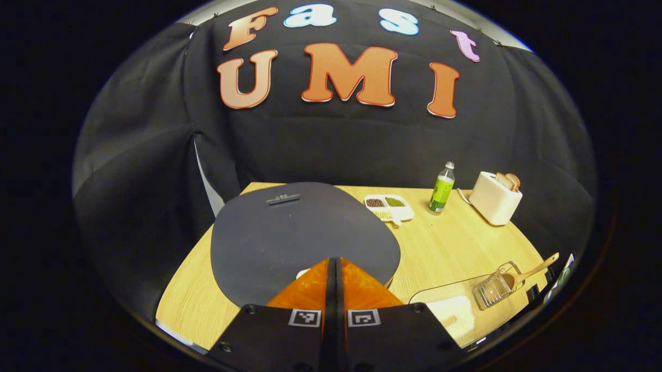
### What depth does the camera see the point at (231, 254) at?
It's roughly 0.172 m from the lens.

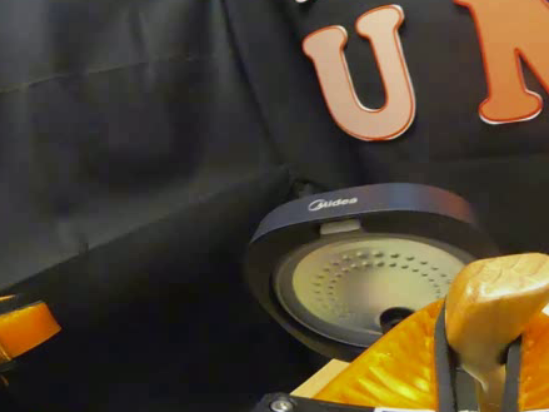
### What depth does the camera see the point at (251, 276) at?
It's roughly 0.339 m from the lens.

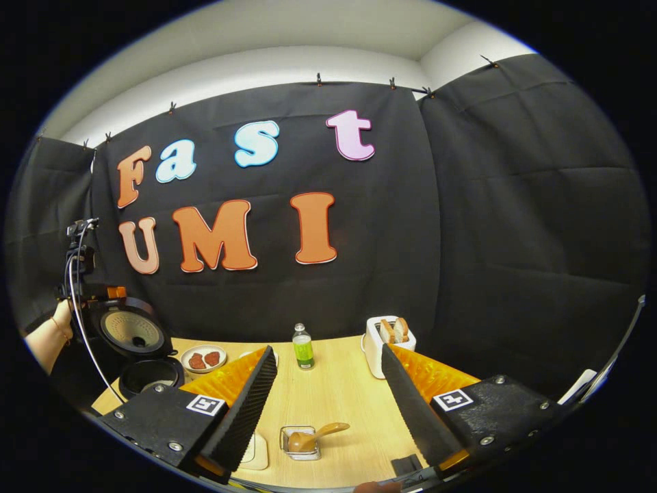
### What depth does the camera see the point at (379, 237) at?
It's roughly 0.858 m from the lens.

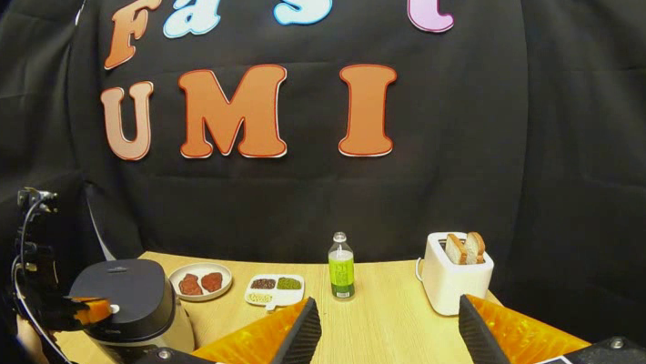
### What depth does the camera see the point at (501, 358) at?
It's roughly 0.071 m from the lens.

